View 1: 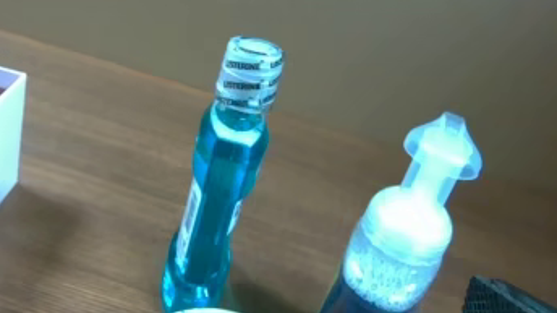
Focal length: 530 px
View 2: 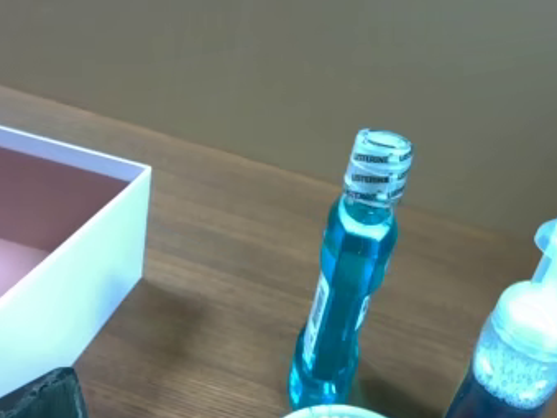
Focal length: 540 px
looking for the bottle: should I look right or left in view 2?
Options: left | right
right
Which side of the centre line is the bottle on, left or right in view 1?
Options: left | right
right
